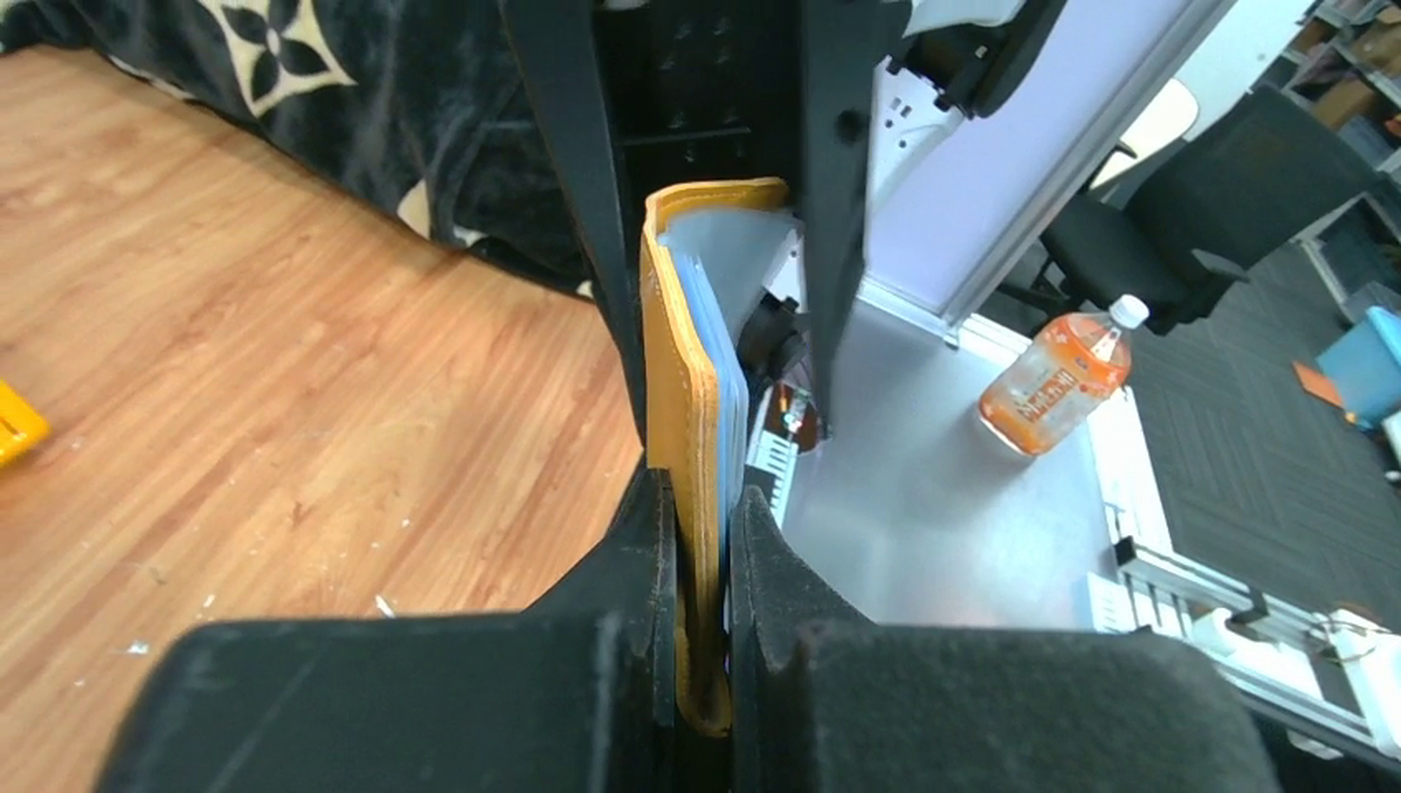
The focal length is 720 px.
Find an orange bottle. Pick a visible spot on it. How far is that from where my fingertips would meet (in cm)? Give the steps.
Where the fingertips would meet: at (709, 493), depth ≈ 14.9 cm
Orange bottle: at (1068, 372), depth ≈ 73.0 cm
Ahead = object depth − fingertip depth = 73.0 − 14.9 = 58.1 cm
Right of the fingertips ≈ 36.6 cm
Down from the fingertips ≈ -5.1 cm
Straight-line distance = √(ahead² + right² + down²) = √(58.1² + 36.6² + (-5.1)²) = 68.9 cm
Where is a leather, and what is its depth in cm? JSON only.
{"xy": [683, 384], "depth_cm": 11.3}
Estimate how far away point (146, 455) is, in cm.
48.6
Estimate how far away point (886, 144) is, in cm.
52.2
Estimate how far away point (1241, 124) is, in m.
2.280
